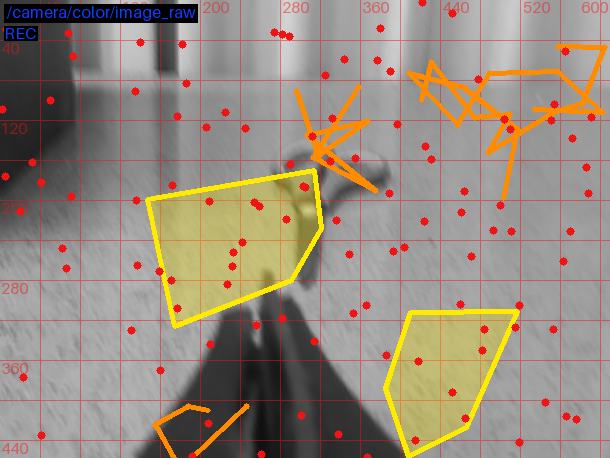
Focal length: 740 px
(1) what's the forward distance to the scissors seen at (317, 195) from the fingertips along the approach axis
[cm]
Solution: 32.8 cm
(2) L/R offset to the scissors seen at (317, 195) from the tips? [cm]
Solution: Right: 3.7 cm
